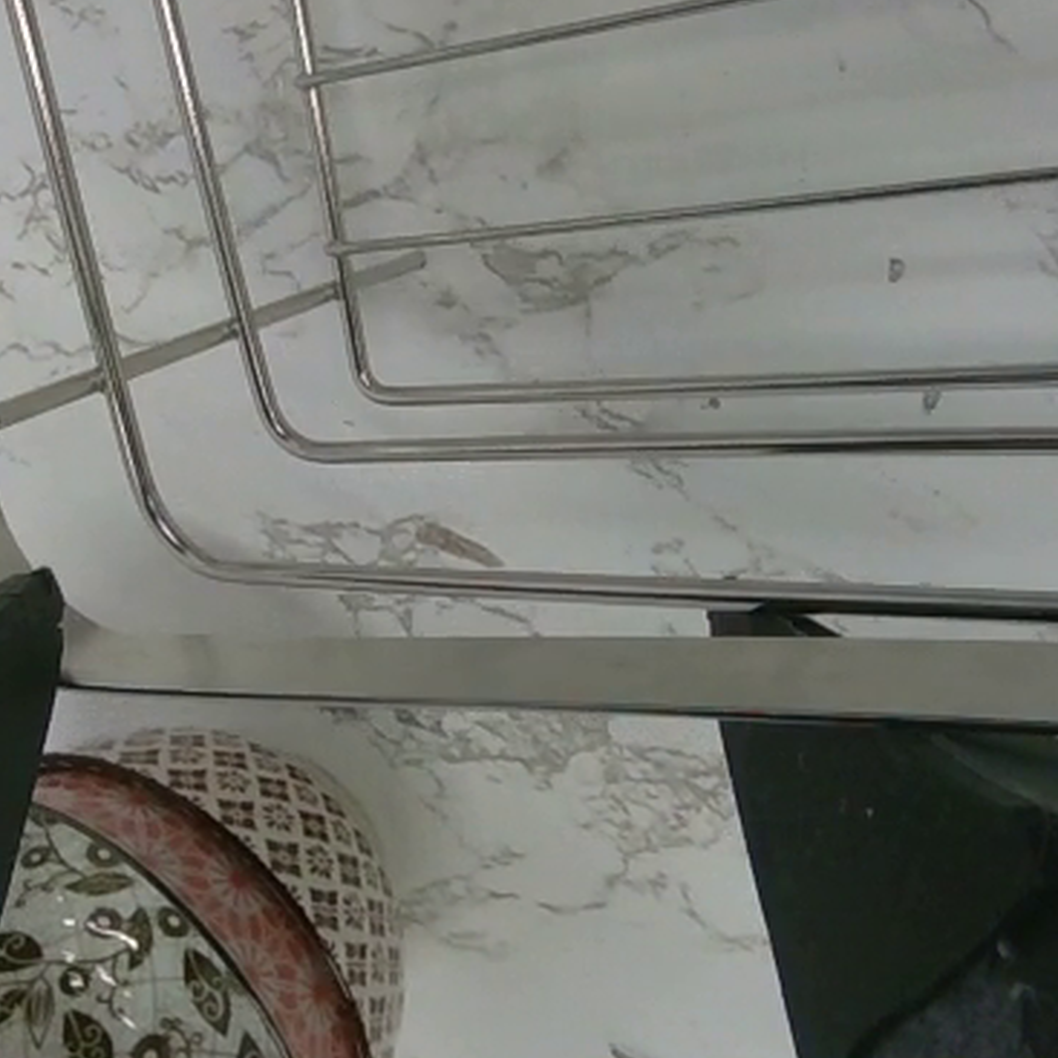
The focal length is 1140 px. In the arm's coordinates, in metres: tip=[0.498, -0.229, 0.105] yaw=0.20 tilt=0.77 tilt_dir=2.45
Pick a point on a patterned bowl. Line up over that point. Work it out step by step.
Patterned bowl: at (191, 993)
Spot straight below the gripper: (381, 600)
Gap right in the picture: about -0.089 m
Gap up in the picture: about -0.149 m
Picture right, in the arm's axes = (cos(yaw), sin(yaw)) = (cos(0.20), sin(0.20)) = (0.980, 0.199)
Picture up, in the arm's axes = (-sin(yaw), cos(yaw)) = (-0.199, 0.980)
Move = gap right * picture right + gap up * picture up = -0.089 * (0.980, 0.199) + (-0.149) * (-0.199, 0.980) = (-0.058, -0.164) m
Goal = tip + move = (0.498, -0.229) + (-0.058, -0.164) = (0.440, -0.393) m
Distance to move = sqrt((-0.058)^2 + (-0.164)^2) = 0.174 m
Lined up before the move (within 0.02 m)? 0.174 >= 0.02, so no
